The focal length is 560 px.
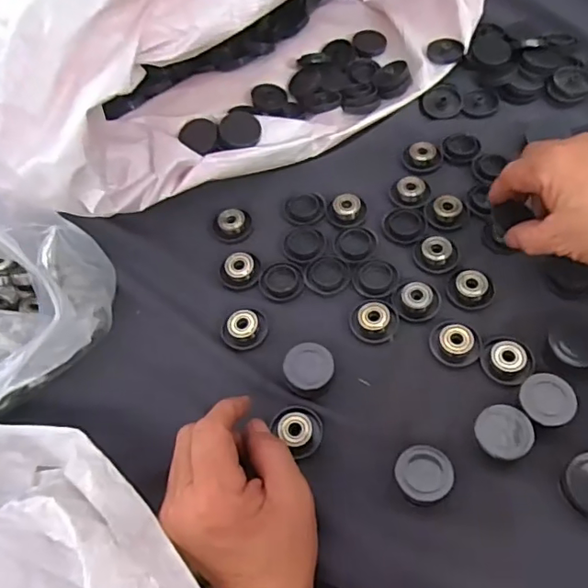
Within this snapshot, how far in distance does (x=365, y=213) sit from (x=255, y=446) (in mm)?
208

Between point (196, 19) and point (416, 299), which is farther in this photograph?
point (416, 299)

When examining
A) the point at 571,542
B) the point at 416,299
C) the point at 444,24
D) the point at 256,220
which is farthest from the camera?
the point at 444,24

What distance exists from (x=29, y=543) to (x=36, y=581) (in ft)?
0.062

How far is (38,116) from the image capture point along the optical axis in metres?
0.339

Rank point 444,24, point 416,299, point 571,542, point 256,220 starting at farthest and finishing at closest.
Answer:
point 444,24 > point 256,220 > point 416,299 > point 571,542

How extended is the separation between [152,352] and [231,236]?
0.372 feet

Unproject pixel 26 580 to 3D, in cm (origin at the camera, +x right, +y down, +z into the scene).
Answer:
(-13.3, 14.2, 27.6)

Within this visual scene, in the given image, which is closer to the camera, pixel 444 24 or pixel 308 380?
pixel 308 380

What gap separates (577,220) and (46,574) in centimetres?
34.5

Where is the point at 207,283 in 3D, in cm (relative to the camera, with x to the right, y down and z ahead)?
(-6.6, -0.8, 42.3)

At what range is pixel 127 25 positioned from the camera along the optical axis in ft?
1.113

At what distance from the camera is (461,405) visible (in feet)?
1.177

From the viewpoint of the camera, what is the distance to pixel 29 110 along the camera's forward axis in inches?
13.23

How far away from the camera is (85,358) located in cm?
39.8

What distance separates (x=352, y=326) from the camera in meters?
0.389

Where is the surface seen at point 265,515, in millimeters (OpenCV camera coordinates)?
(-15, 115, 288)

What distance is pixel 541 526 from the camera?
322 millimetres

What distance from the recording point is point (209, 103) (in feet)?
1.656

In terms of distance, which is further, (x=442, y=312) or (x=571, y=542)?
(x=442, y=312)

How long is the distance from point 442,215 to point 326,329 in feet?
0.424

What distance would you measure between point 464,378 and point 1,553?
0.285 meters

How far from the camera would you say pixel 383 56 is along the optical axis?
1.762ft
